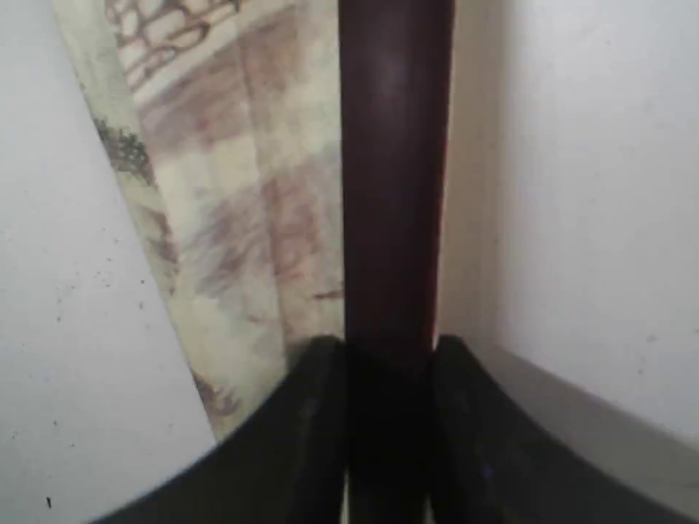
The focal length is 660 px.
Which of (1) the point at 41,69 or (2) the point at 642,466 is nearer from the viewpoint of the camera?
(2) the point at 642,466

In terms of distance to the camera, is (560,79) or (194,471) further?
(560,79)

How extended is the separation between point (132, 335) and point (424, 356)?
0.369 feet

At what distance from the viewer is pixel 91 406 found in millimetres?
210

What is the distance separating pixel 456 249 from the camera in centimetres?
11.2

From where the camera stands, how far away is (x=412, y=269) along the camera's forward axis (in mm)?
95

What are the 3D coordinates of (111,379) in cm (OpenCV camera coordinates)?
(-6.9, 3.4, 19.9)

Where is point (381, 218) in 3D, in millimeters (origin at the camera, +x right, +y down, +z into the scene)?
(4, -6, 92)

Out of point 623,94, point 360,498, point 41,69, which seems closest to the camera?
point 623,94

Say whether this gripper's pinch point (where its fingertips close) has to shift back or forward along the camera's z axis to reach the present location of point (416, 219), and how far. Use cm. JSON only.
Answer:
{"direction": "back", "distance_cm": 3.1}

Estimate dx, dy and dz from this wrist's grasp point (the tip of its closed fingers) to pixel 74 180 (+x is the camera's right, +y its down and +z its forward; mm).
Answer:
(-84, -46, 69)

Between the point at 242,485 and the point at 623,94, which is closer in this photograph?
the point at 242,485

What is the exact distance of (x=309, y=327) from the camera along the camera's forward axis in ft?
0.365

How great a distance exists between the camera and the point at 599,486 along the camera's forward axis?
68 millimetres

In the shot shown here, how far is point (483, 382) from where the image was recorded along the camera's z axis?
0.095 meters

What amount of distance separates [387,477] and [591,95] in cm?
6.7

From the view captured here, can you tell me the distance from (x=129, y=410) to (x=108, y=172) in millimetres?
68

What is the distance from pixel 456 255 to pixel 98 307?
12.4 cm

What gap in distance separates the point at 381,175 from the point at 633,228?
0.038m

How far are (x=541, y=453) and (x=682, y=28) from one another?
58 millimetres

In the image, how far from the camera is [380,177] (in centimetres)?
9.0

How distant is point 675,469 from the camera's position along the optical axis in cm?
9.7

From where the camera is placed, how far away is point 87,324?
0.202 meters

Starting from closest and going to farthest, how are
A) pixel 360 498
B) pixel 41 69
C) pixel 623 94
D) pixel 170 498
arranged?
pixel 170 498
pixel 623 94
pixel 360 498
pixel 41 69

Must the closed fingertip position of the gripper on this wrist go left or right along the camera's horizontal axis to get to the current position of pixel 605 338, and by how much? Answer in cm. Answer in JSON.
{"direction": "right", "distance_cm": 3.3}

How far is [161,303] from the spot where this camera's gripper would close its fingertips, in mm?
78

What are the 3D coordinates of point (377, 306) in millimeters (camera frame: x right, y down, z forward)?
(4, 7, 98)
